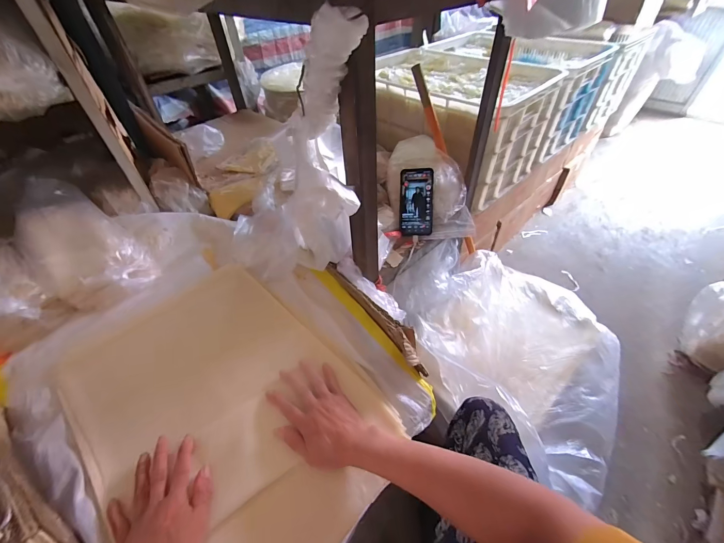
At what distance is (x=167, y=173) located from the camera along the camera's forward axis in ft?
2.653

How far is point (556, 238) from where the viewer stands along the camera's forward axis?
4.694 feet

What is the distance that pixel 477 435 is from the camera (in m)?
0.531

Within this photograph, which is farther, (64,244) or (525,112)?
(525,112)

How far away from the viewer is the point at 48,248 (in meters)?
0.564

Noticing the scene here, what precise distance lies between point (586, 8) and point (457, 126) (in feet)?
1.258

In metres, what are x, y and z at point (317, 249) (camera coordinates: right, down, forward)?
(-0.074, -0.037, 0.511)

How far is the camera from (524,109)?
2.624 ft

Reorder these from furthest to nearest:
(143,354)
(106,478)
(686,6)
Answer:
(686,6)
(143,354)
(106,478)

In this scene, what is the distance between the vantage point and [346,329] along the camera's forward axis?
0.534 metres

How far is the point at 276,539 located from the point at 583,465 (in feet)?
2.127

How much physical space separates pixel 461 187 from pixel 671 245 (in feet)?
4.381

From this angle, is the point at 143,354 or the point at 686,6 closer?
the point at 143,354

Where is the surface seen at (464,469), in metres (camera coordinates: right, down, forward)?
(0.105, 0.203, 0.316)

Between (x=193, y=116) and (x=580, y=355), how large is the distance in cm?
219.1

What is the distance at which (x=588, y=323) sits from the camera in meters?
0.815

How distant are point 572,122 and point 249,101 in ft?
4.289

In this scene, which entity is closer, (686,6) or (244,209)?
(244,209)

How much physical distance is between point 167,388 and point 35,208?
17.55 inches

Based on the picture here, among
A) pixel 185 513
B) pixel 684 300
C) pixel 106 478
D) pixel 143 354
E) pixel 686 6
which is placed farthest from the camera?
pixel 686 6

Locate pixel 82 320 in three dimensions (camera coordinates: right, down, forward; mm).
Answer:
(-498, 88, 551)

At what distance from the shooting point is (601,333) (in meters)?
0.813

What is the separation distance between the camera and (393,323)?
48.8cm
